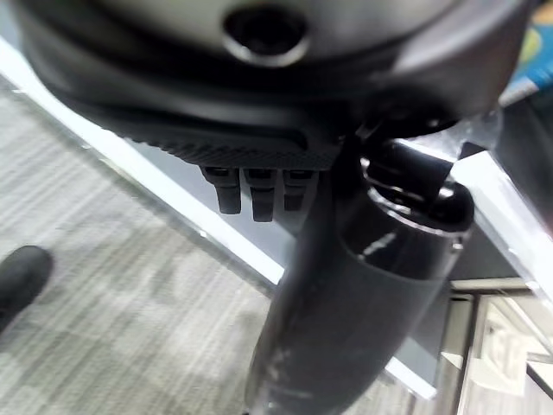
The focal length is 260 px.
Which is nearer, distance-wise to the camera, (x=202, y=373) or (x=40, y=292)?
(x=40, y=292)

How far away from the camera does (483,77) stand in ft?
0.160

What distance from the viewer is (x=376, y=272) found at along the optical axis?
0.199ft

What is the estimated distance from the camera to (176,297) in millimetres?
524

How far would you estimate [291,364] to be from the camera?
0.262 feet

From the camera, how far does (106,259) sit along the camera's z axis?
0.482 m

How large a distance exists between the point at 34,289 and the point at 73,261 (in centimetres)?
6.4

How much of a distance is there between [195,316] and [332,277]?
54.1 cm

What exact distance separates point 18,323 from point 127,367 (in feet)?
0.595

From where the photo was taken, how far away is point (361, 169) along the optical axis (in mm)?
61

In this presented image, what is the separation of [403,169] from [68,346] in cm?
58.4

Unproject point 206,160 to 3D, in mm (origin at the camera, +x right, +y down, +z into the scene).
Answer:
(-25, -17, 79)

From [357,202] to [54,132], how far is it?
2.073ft

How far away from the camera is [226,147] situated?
69 mm

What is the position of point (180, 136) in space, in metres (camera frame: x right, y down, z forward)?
(-0.026, -0.019, 0.062)

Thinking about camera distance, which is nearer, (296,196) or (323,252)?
(323,252)

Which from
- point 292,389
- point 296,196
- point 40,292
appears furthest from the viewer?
point 40,292

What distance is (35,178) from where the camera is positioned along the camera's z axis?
0.455m

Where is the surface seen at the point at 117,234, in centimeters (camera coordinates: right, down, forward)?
(-32.3, 3.2, 49.8)

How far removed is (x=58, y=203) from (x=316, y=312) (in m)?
0.574

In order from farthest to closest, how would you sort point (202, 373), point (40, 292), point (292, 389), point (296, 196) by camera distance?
point (202, 373) > point (40, 292) > point (296, 196) > point (292, 389)

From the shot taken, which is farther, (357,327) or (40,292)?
(40,292)

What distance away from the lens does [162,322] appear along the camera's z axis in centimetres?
50.4
